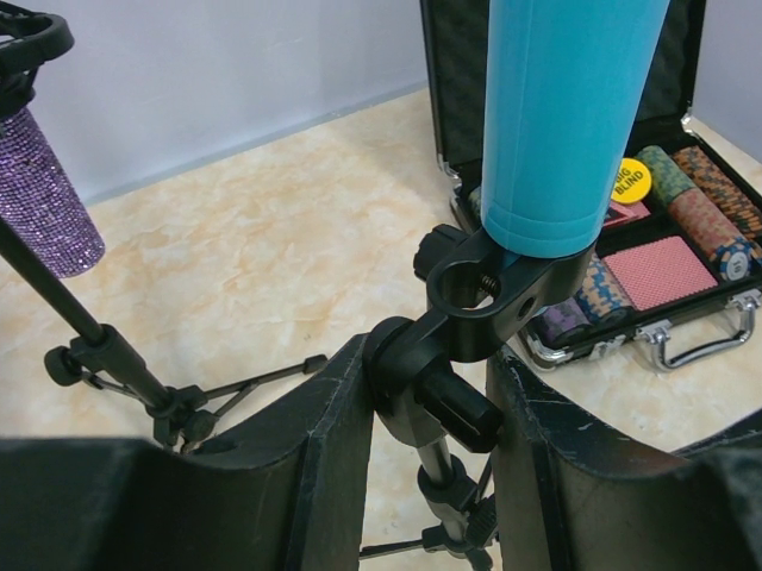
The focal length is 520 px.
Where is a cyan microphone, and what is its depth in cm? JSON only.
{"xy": [573, 46], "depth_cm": 9.0}
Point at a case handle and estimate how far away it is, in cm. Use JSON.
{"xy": [744, 302], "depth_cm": 44.5}
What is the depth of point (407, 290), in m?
0.49
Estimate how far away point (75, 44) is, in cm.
46.4
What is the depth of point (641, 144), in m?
0.56
